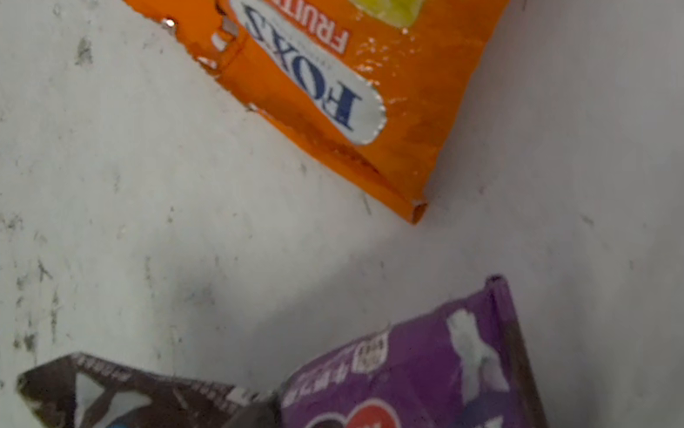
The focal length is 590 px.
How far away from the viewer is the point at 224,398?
157 millimetres

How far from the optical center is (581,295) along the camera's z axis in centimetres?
11.1

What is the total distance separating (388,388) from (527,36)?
6.8 cm

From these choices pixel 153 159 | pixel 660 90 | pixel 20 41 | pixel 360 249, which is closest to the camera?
pixel 660 90

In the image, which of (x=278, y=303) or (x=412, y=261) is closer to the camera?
(x=412, y=261)

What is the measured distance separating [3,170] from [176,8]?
10.3cm

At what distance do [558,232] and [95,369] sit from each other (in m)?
0.108

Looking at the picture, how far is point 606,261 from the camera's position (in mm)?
107

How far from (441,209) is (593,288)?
0.117 feet

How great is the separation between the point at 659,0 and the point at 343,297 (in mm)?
94

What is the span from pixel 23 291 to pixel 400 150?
15.6cm

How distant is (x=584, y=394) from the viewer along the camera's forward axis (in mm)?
113

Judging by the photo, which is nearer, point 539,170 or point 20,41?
point 539,170

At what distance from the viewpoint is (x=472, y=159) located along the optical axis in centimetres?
12.2

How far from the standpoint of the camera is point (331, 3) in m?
0.109

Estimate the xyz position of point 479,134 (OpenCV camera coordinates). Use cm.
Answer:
(2.9, -1.5, 12.0)

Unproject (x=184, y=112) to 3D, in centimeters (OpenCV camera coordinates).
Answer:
(-4.1, -2.7, 17.5)

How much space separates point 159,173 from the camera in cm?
18.3

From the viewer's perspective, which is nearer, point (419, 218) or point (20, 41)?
point (419, 218)

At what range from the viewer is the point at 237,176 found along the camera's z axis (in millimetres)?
165

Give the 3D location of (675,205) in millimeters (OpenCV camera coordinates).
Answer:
(60, 0, 97)

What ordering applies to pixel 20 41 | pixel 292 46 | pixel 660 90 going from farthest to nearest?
pixel 20 41 > pixel 292 46 > pixel 660 90

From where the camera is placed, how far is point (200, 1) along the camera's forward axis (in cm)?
14.9
